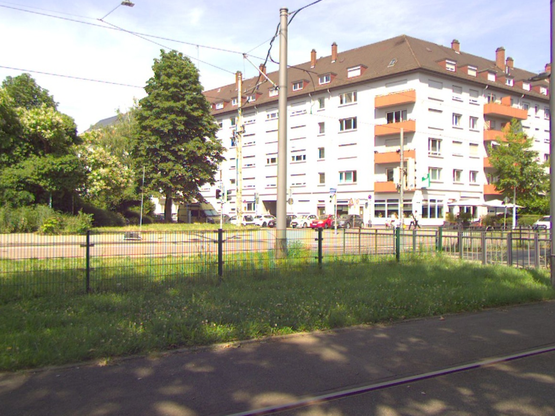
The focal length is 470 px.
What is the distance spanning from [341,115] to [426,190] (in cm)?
1233

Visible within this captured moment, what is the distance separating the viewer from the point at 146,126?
4614 cm

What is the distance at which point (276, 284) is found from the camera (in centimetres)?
880

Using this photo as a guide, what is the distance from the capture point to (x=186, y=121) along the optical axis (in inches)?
1699

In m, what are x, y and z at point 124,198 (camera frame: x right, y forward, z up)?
(-14.45, 42.90, 0.83)

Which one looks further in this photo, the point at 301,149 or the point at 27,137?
the point at 301,149

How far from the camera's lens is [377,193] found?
170ft

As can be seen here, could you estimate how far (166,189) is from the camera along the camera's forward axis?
42.0 meters

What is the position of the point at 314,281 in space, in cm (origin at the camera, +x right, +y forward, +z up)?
(68, 918, -135)

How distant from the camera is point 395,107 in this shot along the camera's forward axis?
50524 millimetres

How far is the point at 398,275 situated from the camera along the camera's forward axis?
374 inches

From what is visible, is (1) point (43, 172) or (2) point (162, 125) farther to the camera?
(2) point (162, 125)

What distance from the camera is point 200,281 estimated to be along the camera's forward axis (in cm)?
869

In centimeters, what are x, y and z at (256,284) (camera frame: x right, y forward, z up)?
(-40, 861, -135)

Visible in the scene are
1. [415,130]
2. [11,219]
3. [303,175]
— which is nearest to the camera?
[11,219]

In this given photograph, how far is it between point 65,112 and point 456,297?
3245 cm

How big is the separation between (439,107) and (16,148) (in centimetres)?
4087

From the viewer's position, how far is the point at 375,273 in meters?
10.2

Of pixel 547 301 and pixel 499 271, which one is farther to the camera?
pixel 499 271

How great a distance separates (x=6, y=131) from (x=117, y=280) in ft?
103

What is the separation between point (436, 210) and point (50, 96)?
178 feet

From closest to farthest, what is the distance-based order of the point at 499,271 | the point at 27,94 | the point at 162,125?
the point at 499,271
the point at 162,125
the point at 27,94

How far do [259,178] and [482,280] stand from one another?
176 feet
